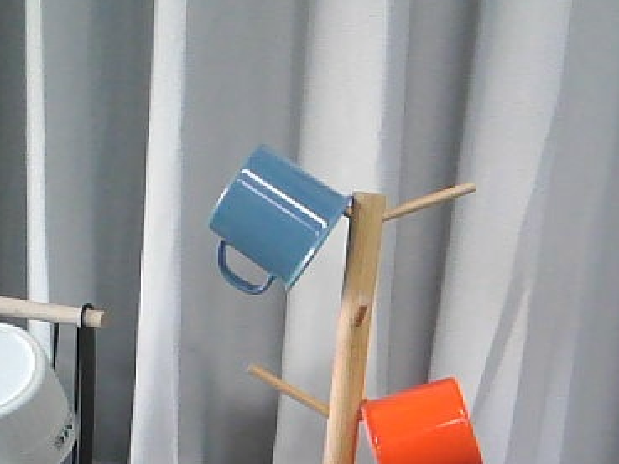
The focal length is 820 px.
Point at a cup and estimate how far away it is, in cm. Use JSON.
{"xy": [274, 211], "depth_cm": 50.6}
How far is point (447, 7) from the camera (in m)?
0.66
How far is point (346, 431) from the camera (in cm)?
56.1
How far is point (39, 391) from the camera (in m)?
0.55
